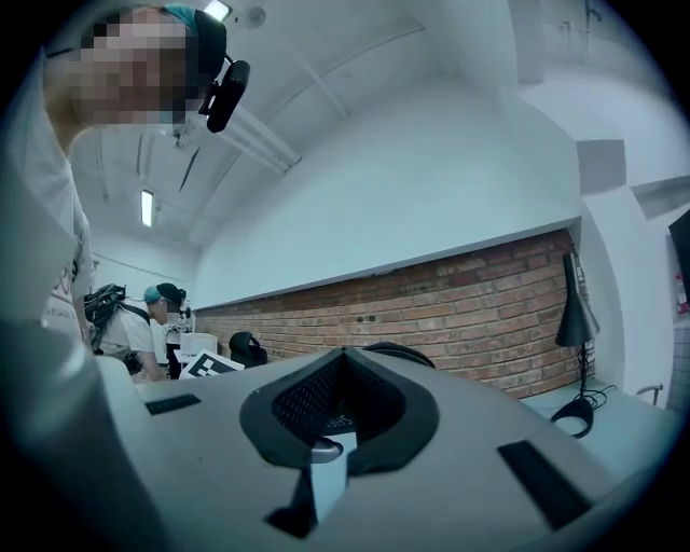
Is the surface at <343, 262> further away from the camera than the surface at <252, 239>? No
I'd like the distance from the camera to the surface at <374, 226>. Roughly is fine. Tell me briefly. Looks like 30 inches.
camera distance: the surface at <236, 243> less than the surface at <367, 126>? No
depth from camera for the surface at <273, 256>
Roughly is fine. Tell me briefly. It's about 47 inches away.
If you measured straight from the surface at <236, 243> to the surface at <252, 239> with a ruler, what would you get? Roughly is fine. Tell me briefly. Approximately 16 inches.
How long would a straight line from the surface at <333, 221> to the surface at <273, 256> be? Roughly is fine. Tell me briefly. It comes to 23 inches.
What's the distance from my viewpoint to the surface at <333, 221>? Roughly is fine. Tell me briefly. 37 inches, roughly.
